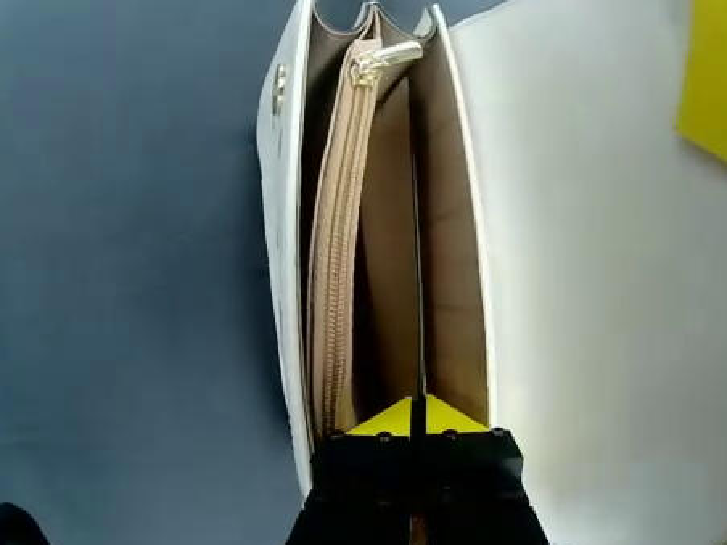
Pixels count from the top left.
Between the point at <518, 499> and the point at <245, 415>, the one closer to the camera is the point at <518, 499>.
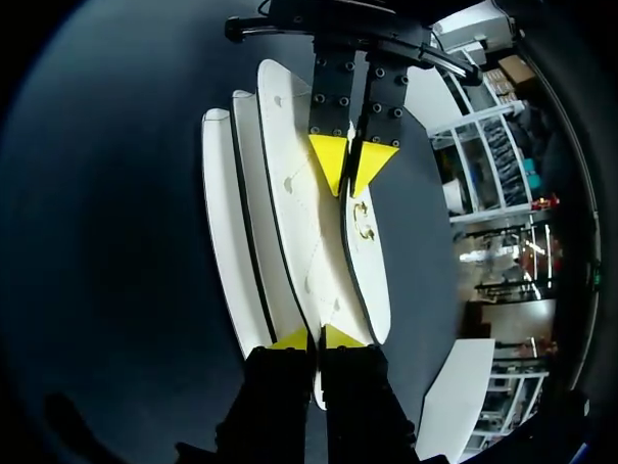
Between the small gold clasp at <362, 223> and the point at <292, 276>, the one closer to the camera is the point at <292, 276>.
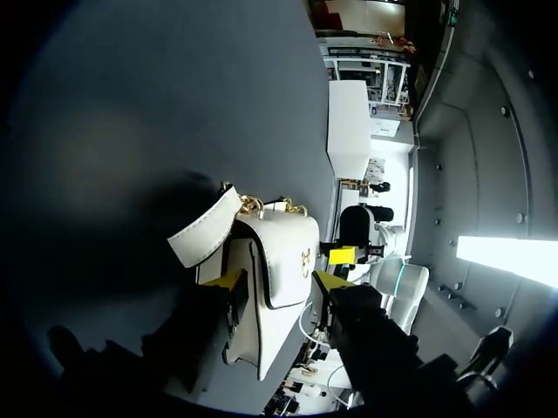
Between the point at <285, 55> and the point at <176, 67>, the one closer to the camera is the point at <176, 67>.
